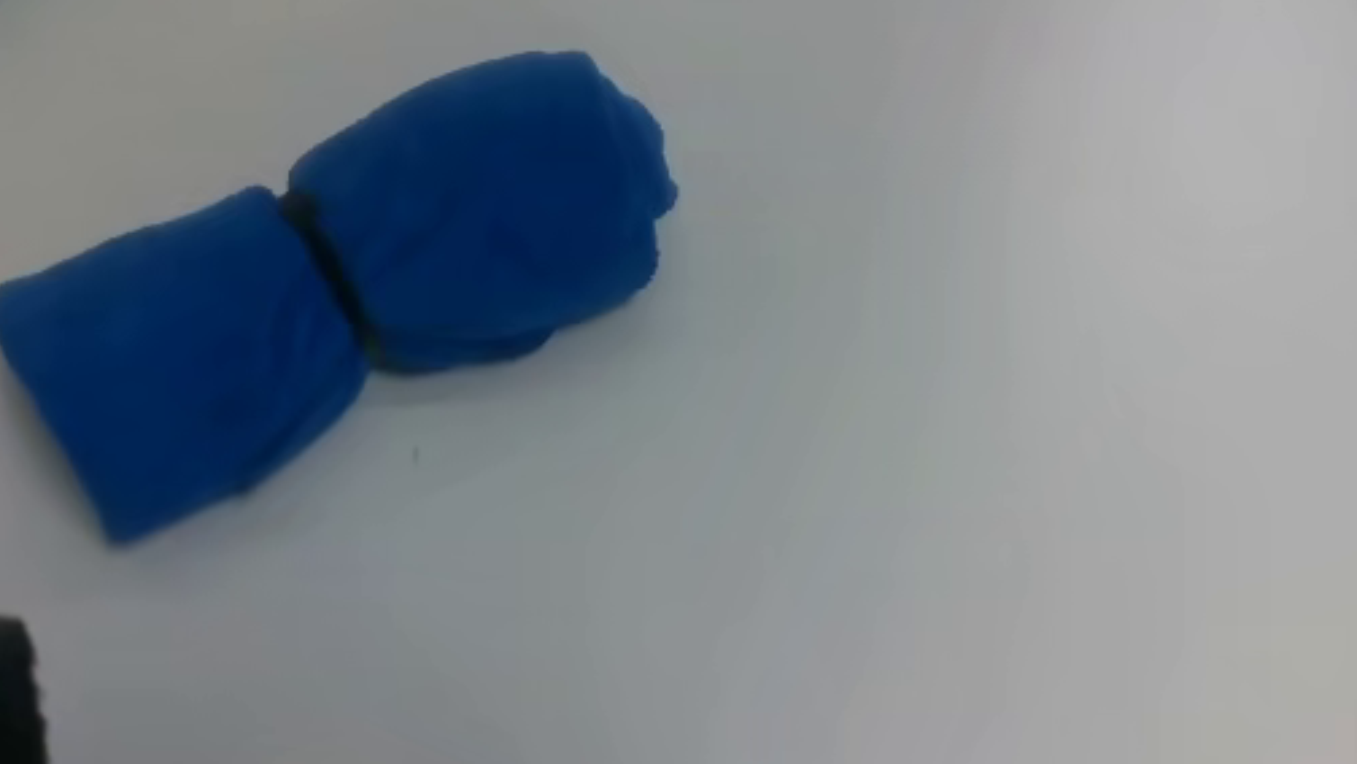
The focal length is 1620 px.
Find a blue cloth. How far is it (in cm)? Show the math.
Position in the image: (187, 352)
Endpoints: (47, 423), (659, 133)
Size in pixels = √((659 - 47)² + (423 - 133)²) = 677 px
True size ≈ 15.6 cm
Depth = focal length × true size / size in pixels = 1620 × 15.6 / 677 = 37.3 cm
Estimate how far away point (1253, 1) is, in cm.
49.3
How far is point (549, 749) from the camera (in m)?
0.36
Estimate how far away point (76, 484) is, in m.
0.40
